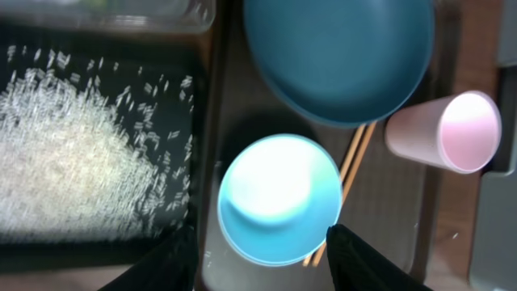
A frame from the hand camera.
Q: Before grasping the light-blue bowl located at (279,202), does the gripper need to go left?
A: no
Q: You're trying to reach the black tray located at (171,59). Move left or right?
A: left
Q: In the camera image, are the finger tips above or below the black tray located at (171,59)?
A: below
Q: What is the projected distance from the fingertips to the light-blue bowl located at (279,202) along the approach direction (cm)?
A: approximately 16.0 cm
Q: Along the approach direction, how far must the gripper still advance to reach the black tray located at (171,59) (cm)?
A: approximately 19.2 cm
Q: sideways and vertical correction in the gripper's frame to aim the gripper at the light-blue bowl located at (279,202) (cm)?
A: 2.1 cm right, 11.0 cm down
